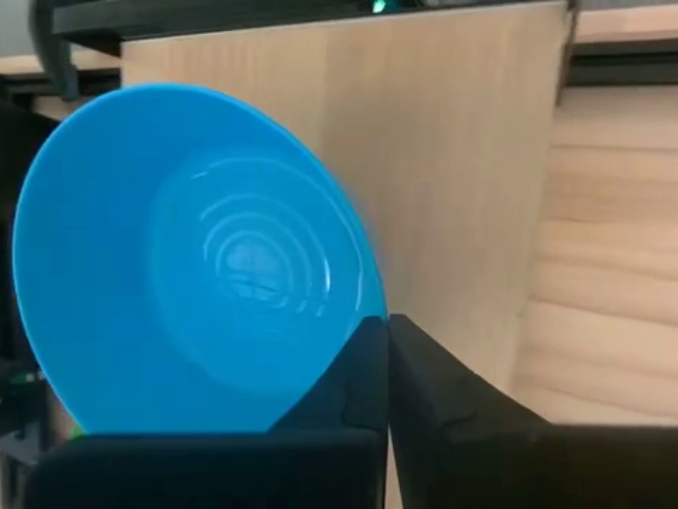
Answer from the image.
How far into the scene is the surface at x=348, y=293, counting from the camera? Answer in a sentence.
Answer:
Relative to the camera, the surface at x=348, y=293 sits at a depth of 14.7 cm.
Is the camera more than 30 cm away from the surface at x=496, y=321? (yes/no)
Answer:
no
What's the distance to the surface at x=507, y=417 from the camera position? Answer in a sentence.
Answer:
Seen from the camera, the surface at x=507, y=417 lies at a depth of 6.1 cm.
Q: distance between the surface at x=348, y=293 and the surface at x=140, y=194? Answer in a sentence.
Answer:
Measured point to point, the surface at x=348, y=293 and the surface at x=140, y=194 are 7.7 cm apart.
